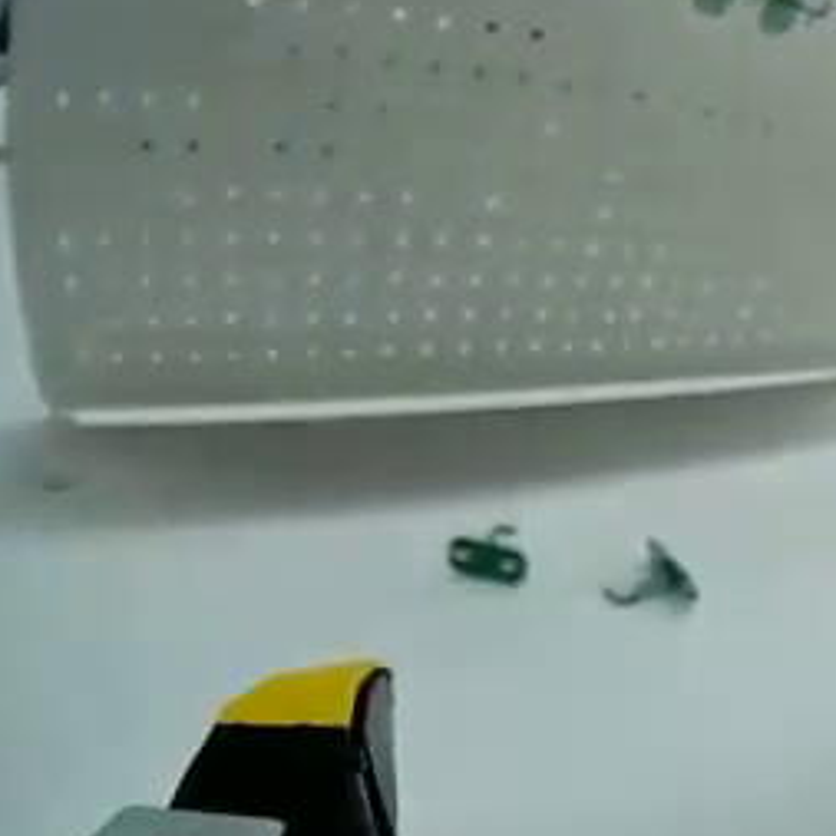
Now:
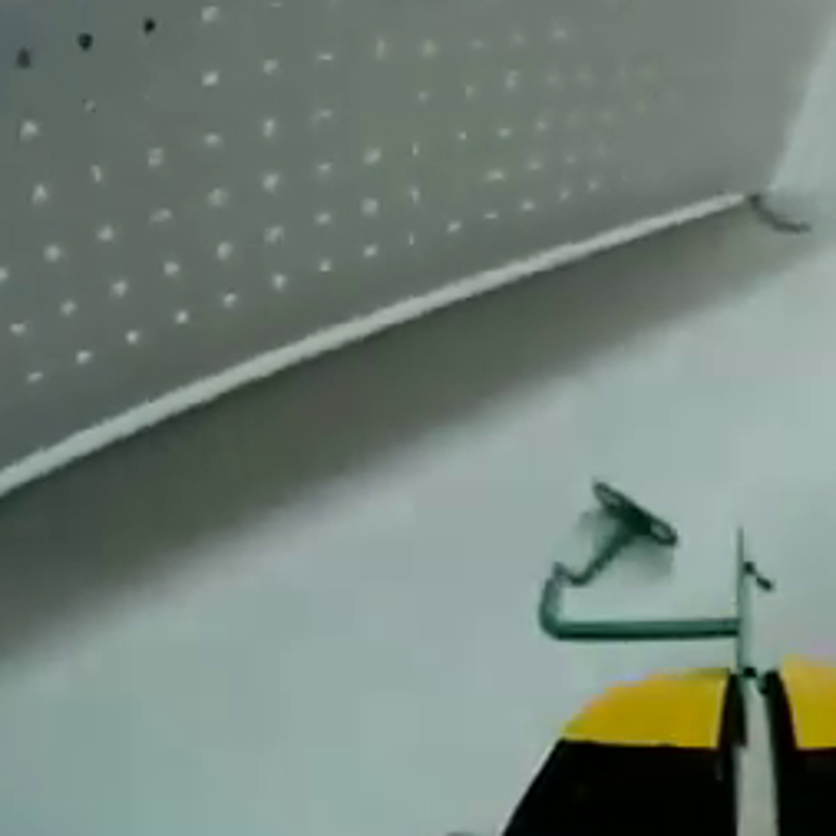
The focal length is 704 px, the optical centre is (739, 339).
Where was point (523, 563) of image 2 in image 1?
[580, 580]
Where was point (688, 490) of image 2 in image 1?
[719, 567]
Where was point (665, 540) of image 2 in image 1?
[689, 594]
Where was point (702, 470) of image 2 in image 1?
[734, 561]
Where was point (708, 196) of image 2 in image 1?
[812, 367]
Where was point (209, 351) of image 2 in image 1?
[398, 382]
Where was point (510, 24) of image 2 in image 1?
[661, 208]
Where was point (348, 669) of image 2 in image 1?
[435, 605]
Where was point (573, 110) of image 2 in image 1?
[702, 279]
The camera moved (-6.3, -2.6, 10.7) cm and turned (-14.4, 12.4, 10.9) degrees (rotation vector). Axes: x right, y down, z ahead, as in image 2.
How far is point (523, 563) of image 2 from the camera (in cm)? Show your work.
Same point in image 1: (580, 580)
Lens distortion: too large to triangulate
Depth ≈ 26.7 cm
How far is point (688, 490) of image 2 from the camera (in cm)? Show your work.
Same point in image 1: (719, 567)
Lens distortion: too large to triangulate
Depth ≈ 32.6 cm
